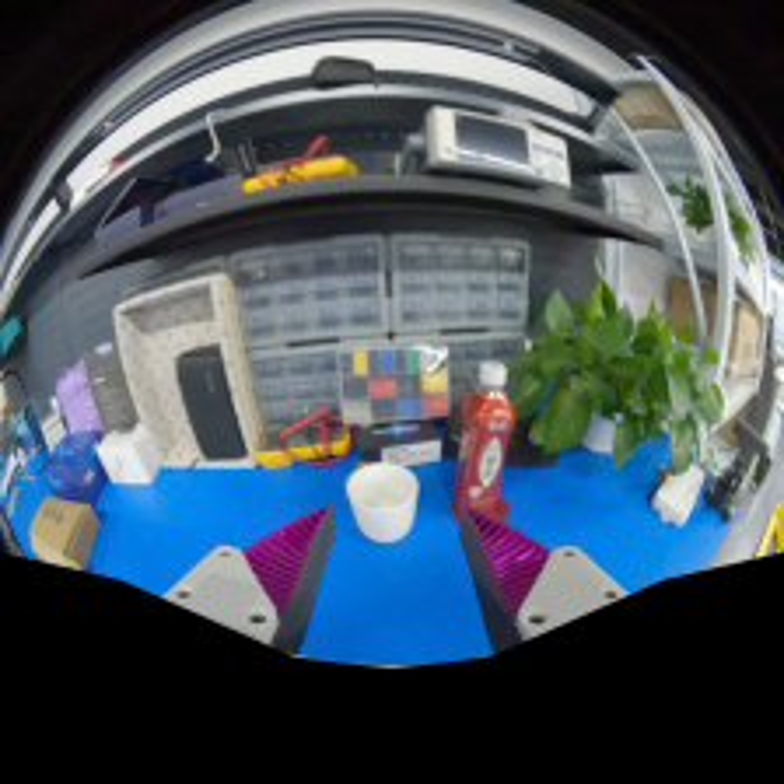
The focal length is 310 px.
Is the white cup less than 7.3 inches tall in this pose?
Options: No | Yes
Yes
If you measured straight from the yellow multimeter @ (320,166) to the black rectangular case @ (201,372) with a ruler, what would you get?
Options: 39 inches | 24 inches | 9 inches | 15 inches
15 inches
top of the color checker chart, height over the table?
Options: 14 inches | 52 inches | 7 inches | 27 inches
7 inches
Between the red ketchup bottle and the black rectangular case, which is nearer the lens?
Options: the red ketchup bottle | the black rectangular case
the red ketchup bottle
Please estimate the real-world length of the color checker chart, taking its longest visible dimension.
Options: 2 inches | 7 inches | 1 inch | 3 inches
7 inches
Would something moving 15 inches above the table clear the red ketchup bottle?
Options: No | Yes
Yes
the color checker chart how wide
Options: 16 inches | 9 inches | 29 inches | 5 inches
5 inches
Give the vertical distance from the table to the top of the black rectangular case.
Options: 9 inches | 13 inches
9 inches
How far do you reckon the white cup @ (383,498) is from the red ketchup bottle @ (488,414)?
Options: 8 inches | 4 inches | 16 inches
8 inches
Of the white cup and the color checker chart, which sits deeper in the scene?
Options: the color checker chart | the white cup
the color checker chart
